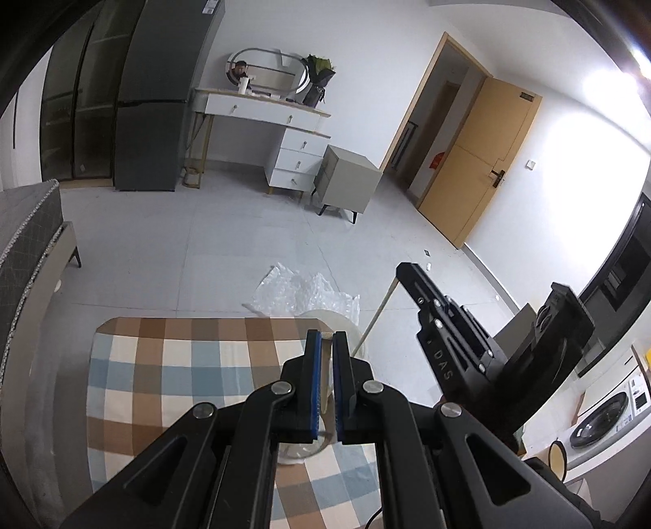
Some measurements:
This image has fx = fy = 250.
Is the distance from the camera to point (x=261, y=125) greater than the distance to point (x=325, y=486)? Format: JSON
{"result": true}
Next: point (x=475, y=386) or point (x=150, y=144), which is closer to the camera? Format: JSON
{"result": "point (x=475, y=386)"}
Determine whether point (x=271, y=128) is located at a distance greater than 4 m from the camera. Format: JSON
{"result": false}
